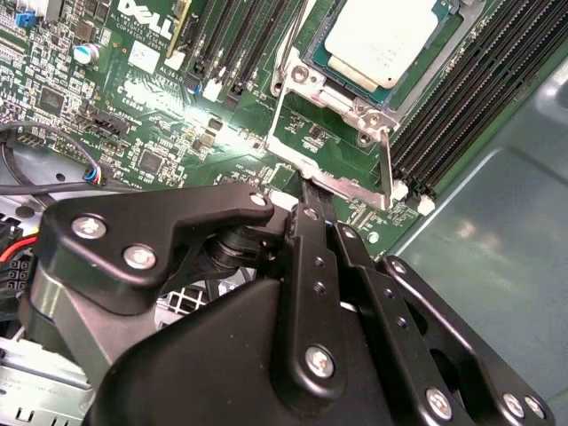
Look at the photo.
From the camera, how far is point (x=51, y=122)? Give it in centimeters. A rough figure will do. Roughly 19 cm.
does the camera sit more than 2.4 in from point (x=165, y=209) Yes.
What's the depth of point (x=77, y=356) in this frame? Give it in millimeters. Roughly 66 mm.
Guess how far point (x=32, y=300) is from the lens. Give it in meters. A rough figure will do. Roughly 0.07 m.
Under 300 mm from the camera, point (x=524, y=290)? Yes.
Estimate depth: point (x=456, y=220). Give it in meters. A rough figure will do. Roughly 0.20 m.
